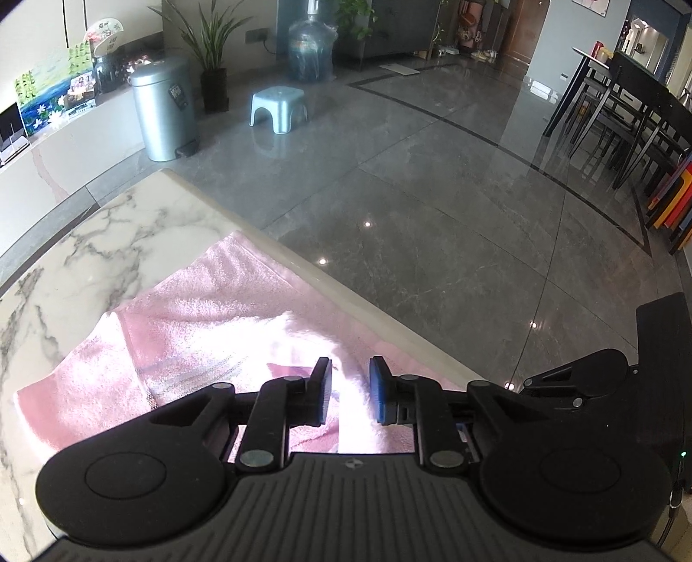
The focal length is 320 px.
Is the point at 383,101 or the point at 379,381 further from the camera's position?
the point at 383,101

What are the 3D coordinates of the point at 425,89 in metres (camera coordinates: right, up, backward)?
(0.555, 1.355, -1.943)

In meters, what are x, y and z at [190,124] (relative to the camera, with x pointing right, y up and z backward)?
(-0.630, 0.635, -1.094)

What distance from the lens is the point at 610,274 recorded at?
100.9 cm

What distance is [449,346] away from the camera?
74.4 cm

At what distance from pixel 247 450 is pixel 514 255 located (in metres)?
1.086

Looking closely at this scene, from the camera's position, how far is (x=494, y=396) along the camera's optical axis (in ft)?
0.275

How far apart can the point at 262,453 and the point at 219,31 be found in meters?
1.730

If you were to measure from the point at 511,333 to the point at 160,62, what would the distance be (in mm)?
1525

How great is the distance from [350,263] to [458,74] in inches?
107.27

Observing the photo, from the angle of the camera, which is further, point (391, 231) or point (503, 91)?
point (503, 91)

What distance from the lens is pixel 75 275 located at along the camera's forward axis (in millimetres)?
278

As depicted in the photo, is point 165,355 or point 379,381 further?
point 165,355

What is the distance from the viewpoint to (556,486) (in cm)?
4.2

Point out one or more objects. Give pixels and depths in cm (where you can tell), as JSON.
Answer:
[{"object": "metal bin", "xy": [164, 112], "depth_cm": 95.3}, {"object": "blue stool", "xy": [278, 103], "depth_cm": 119.2}, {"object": "water bottle", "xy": [309, 51]}, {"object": "marble table", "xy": [120, 233], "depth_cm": 32.2}]

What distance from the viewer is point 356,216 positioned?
986mm

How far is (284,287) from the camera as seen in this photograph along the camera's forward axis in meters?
0.299

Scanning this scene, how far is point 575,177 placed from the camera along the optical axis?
4.876 ft
